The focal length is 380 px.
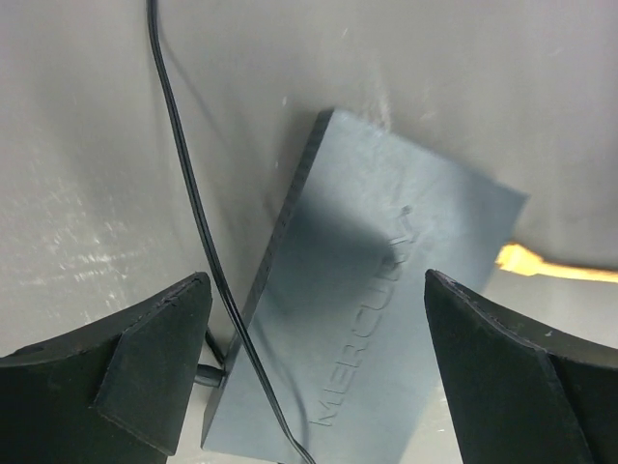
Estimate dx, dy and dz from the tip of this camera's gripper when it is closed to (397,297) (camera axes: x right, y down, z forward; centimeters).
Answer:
(3.6, 1.0, 1.8)

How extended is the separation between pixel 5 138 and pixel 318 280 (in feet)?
0.446

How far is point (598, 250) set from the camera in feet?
0.697

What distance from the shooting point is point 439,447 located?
228 mm

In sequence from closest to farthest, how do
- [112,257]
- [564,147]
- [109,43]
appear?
[109,43], [112,257], [564,147]

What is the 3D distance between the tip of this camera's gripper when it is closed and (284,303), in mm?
19

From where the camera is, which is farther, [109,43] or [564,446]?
[109,43]

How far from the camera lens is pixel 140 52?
5.80 inches

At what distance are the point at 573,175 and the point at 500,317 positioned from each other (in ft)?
0.477

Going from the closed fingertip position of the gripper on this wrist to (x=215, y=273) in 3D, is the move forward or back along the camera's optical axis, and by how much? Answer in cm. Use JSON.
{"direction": "forward", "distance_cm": 2.3}

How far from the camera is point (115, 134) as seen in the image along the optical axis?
153 millimetres

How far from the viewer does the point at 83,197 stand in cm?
15.7

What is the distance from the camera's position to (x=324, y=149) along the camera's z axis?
14.5 centimetres

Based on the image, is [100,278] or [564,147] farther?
[564,147]

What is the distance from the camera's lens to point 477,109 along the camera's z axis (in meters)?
0.179

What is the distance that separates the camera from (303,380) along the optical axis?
16.9cm

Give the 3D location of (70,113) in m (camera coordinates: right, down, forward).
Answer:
(-0.097, -0.047, 0.148)

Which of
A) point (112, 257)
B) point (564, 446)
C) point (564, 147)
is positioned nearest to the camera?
point (564, 446)

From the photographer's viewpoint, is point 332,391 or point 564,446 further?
point 332,391

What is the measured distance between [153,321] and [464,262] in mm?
132

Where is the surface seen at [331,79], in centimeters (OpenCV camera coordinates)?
(0.8, -6.6, 16.3)

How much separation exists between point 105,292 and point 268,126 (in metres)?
0.104

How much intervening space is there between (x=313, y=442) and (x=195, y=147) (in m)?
0.146

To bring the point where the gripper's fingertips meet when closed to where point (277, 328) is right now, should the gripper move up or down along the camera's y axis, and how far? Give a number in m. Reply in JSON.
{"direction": "down", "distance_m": 0.021}

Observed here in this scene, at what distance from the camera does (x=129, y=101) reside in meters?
0.151

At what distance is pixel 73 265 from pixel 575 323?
10.64 inches

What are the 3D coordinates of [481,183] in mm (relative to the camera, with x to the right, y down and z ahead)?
(72, -21, 162)
